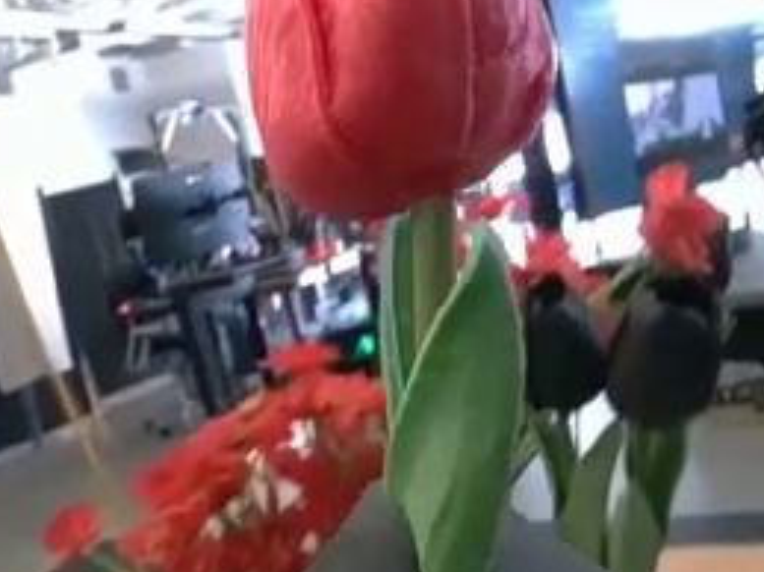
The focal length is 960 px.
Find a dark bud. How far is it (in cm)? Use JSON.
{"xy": [564, 355], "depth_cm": 29.6}
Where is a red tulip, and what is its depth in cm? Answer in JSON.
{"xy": [402, 51], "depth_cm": 8.5}
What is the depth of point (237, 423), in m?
0.387
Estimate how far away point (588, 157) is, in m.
1.177
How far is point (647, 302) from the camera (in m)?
0.273
